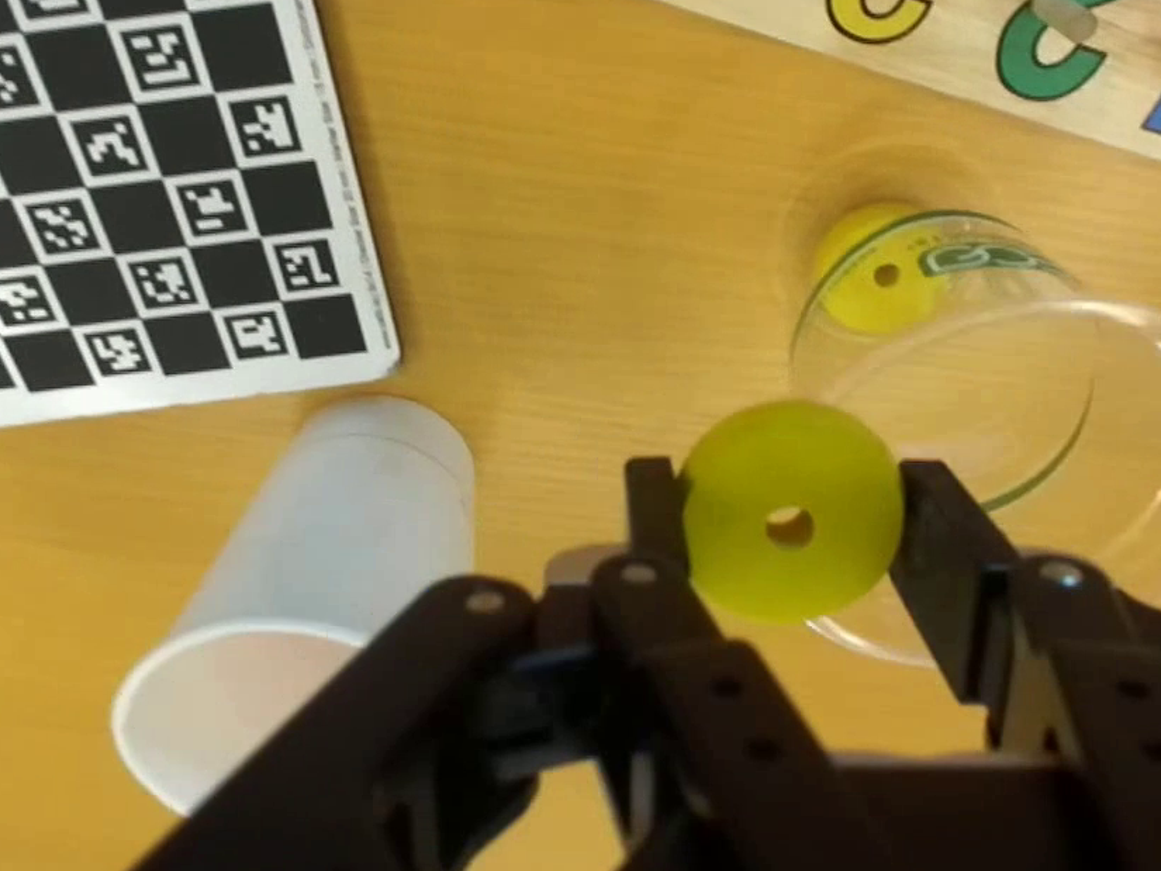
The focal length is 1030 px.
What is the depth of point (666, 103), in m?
0.267
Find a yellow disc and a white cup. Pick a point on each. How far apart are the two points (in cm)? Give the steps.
Yellow disc: pixel (787, 455), depth ~ 15.8 cm
White cup: pixel (360, 521), depth ~ 26.4 cm
Gap in the image plane ~ 9.3 cm
Depth gap = 26.4 - 15.8 = 10.6 cm
Straight-line distance = sqrt(gap in the image plane**2 + depth gap**2) = sqrt(9.3**2 + 10.6**2) = 14.1 cm
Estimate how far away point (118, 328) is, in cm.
29.1
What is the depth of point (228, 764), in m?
0.273
